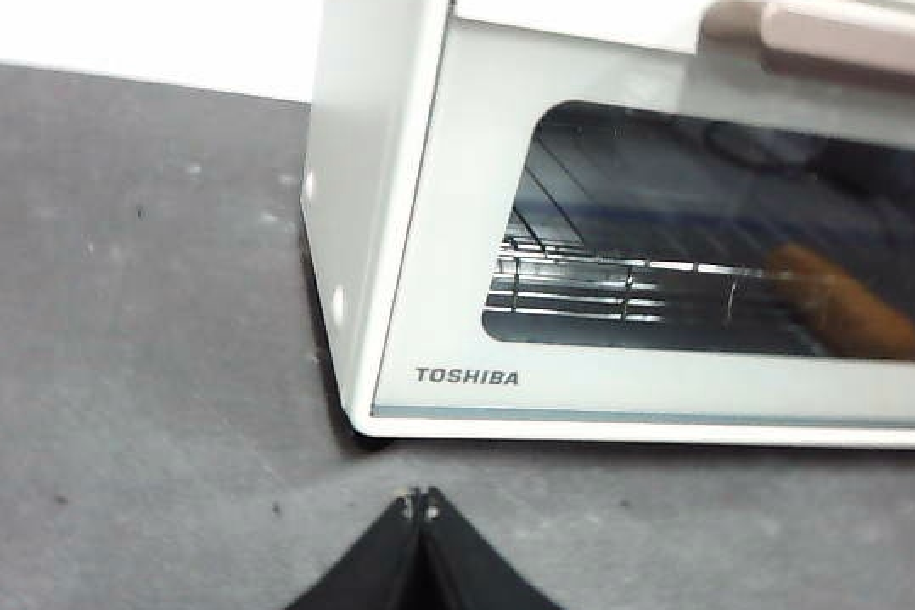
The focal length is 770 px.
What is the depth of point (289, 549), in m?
0.268
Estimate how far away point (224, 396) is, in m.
0.329
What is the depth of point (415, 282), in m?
0.249
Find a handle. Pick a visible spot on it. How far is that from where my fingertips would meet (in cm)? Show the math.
Where the fingertips would meet: at (426, 543), depth ~ 12.3 cm
Handle: at (798, 43), depth ~ 20.1 cm
Ahead = object depth - fingertip depth = 20.1 - 12.3 = 7.8 cm
Right of the fingertips ~ 9.7 cm
Down from the fingertips ~ -11.1 cm
Distance = sqrt(ahead**2 + right**2 + down**2) = sqrt(7.8**2 + 9.7**2 + (-11.1)**2) = 16.7 cm
